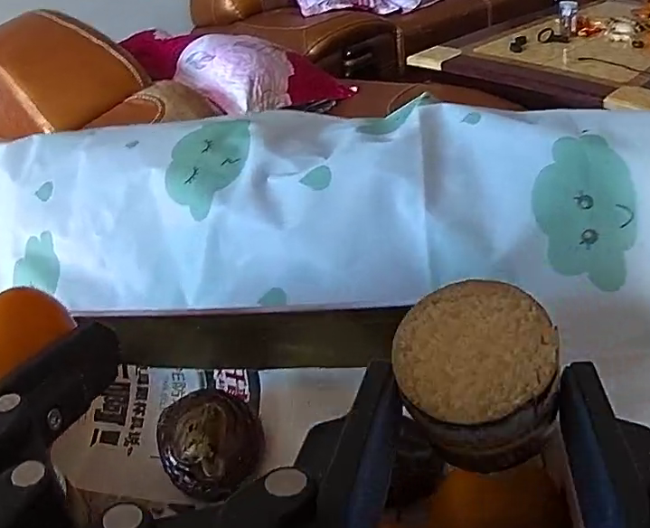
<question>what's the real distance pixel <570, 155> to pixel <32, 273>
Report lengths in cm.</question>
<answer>The distance is about 28.6 cm.</answer>
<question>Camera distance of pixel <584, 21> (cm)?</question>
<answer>It's roughly 164.0 cm from the lens.</answer>
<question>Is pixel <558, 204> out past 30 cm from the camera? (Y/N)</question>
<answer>N</answer>
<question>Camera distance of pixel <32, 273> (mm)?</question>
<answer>Roughly 287 mm from the viewpoint.</answer>
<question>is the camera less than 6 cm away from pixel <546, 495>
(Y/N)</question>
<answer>N</answer>
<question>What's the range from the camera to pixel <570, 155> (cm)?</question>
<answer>Pixel <570, 155> sits about 21.1 cm away.</answer>
